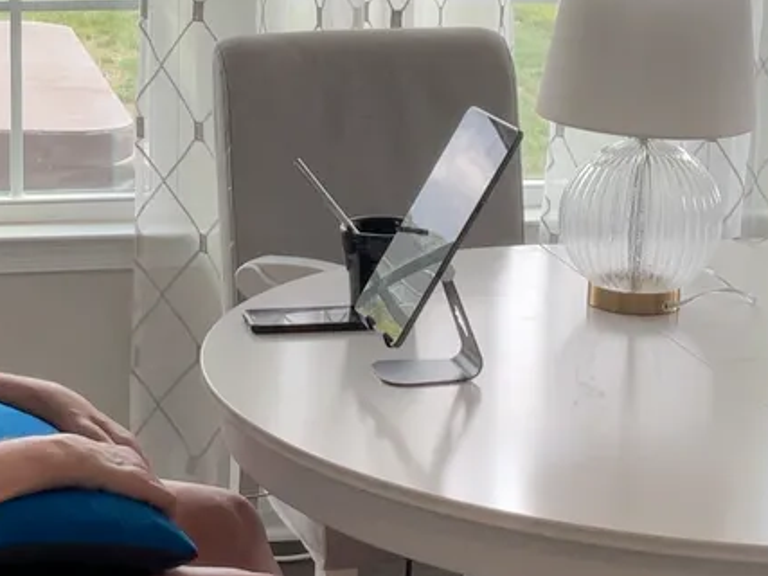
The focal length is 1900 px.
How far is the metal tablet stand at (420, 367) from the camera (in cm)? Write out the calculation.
Edge pixels: (457, 286), (379, 379)
True size ~ 12.9 cm
Size in the image = sqrt((457 - 379)**2 + (379 - 286)**2) = 121 px
Distance from the camera = focal length * true size / size in the image = 1900 * 12.9 / 121 = 202.6 cm
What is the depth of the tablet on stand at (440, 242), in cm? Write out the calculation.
Edge pixels: (469, 107), (422, 386)
True size ~ 30.1 cm
Size in the image = sqrt((469 - 422)**2 + (386 - 107)**2) = 283 px
Distance from the camera = focal length * true size / size in the image = 1900 * 30.1 / 283 = 202.1 cm
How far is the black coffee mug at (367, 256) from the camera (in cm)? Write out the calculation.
Edge pixels: (402, 219), (351, 305)
True size ~ 11.1 cm
Size in the image = sqrt((402 - 351)**2 + (305 - 219)**2) = 100 px
Distance from the camera = focal length * true size / size in the image = 1900 * 11.1 / 100 = 210.9 cm
